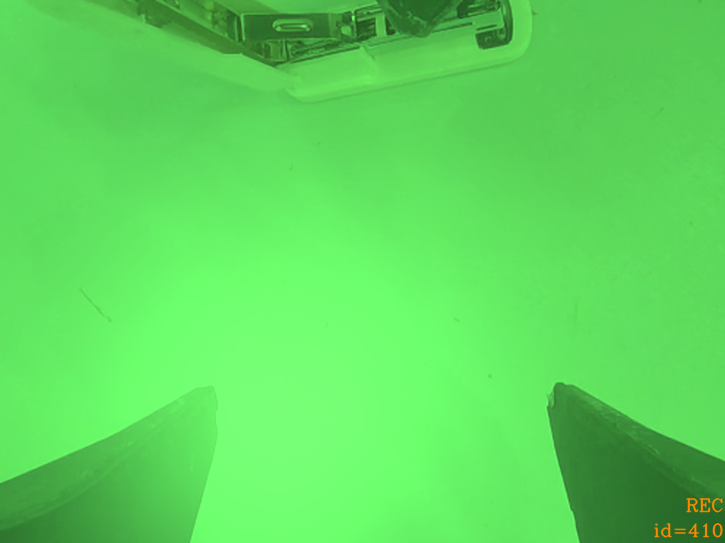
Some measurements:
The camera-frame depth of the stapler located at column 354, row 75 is 234 mm.
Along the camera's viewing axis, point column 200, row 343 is 267 mm out.
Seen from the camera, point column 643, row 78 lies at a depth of 211 mm.
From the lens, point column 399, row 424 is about 234 mm away.
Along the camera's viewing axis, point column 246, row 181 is 264 mm out.
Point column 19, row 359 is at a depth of 303 mm.
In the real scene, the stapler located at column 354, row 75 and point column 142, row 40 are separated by 81 mm, point to point.
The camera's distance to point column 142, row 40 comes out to 193 mm.
